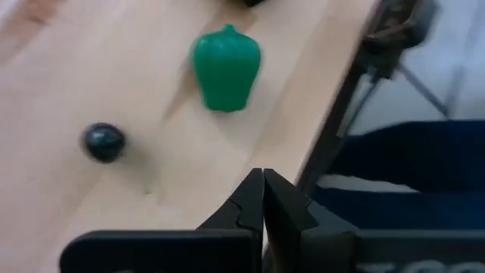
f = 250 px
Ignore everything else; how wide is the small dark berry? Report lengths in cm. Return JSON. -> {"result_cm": 2.5}
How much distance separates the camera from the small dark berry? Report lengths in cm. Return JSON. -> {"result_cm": 14.3}
